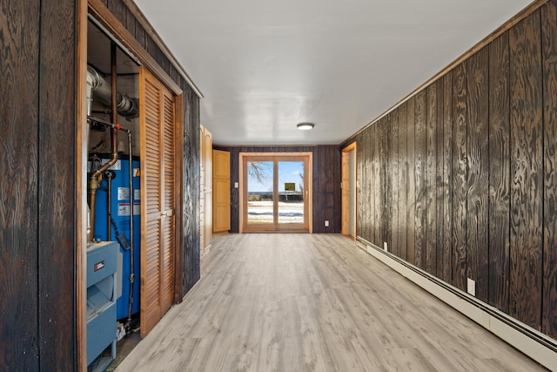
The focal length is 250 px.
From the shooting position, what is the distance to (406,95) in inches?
127

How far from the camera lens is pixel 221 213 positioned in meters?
6.37

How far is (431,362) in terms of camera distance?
1.68m

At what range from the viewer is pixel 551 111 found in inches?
62.2

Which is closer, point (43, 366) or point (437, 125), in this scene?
point (43, 366)

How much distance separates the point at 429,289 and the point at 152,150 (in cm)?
320

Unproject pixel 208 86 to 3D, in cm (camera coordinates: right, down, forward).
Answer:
(-82, -116, 290)

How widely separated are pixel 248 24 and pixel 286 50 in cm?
44

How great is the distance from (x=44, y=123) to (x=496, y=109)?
9.43ft

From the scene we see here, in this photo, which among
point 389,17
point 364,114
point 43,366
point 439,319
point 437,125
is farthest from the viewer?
point 364,114

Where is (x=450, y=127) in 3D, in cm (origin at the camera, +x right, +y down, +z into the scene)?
(173, -59, 251)

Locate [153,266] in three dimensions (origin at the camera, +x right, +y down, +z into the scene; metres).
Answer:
(-1.06, 0.68, 2.11)

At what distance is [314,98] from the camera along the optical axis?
3230mm

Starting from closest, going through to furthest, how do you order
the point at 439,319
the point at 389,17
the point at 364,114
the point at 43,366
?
the point at 43,366, the point at 389,17, the point at 439,319, the point at 364,114

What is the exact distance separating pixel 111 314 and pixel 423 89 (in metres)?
3.68

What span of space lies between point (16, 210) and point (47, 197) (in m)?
0.13

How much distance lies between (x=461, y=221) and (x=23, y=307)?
305 centimetres

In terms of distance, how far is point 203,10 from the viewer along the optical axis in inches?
65.3

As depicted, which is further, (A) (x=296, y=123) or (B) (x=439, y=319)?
(A) (x=296, y=123)

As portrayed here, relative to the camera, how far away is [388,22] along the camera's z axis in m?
1.78

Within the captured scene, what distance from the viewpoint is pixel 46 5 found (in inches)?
40.6

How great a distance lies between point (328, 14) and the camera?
5.57ft
